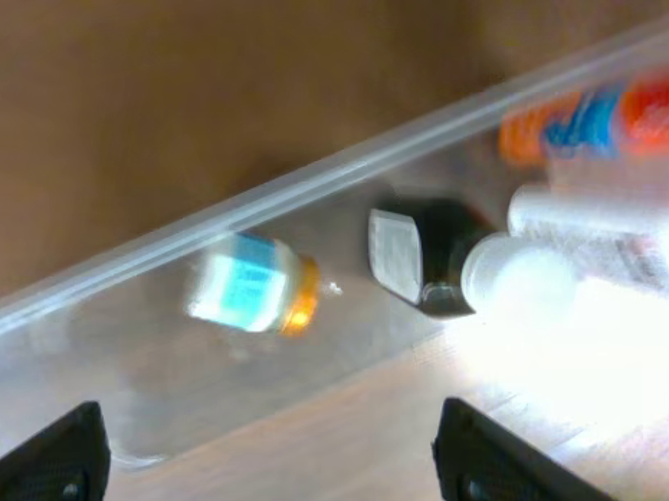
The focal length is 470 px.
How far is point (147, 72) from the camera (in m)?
0.231
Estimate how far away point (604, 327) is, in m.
0.298
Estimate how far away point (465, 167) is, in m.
0.266
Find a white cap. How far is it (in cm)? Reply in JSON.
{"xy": [520, 278], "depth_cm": 15.2}
